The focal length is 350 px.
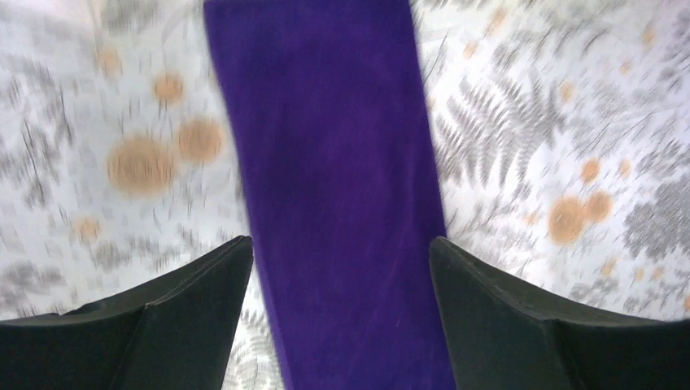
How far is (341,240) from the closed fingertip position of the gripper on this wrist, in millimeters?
116

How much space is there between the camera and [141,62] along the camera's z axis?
0.720ft

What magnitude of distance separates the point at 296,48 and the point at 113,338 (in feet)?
0.741

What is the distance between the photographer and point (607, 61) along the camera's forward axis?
13.11 inches

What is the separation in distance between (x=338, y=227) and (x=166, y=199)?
12.0 centimetres

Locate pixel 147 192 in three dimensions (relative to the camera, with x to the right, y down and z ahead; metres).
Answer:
(-0.130, -0.004, 0.227)

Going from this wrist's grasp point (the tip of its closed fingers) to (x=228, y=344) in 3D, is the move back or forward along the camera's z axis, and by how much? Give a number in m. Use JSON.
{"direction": "back", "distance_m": 0.031}

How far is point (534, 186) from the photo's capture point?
322 millimetres

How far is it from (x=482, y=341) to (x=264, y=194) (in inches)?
7.24

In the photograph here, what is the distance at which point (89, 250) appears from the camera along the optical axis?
0.724ft

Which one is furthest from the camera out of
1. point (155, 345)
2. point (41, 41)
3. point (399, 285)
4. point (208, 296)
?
point (399, 285)

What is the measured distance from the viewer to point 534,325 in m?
0.067

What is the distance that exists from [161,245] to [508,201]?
0.283 metres

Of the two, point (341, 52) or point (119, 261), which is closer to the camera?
point (119, 261)

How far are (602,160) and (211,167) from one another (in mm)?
362

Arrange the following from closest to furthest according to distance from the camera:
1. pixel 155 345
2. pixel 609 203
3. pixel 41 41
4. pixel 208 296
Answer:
pixel 155 345 < pixel 208 296 < pixel 41 41 < pixel 609 203

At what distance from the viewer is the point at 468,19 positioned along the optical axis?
285 mm

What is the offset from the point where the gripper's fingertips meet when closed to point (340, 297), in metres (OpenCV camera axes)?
(-0.002, 0.057, 0.120)

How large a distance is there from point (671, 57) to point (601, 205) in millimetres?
171

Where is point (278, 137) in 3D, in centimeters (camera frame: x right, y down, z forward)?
(-4.7, -4.2, 24.5)

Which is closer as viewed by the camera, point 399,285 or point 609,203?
point 399,285

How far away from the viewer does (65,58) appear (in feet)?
0.681

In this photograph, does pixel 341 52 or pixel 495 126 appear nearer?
pixel 341 52

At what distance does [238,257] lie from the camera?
12.9cm

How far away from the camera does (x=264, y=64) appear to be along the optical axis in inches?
9.43

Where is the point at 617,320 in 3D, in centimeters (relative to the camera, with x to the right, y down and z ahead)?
(5.3, 2.4, 6.7)

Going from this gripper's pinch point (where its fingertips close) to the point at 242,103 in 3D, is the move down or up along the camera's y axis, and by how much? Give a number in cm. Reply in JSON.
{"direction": "up", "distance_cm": 8.4}
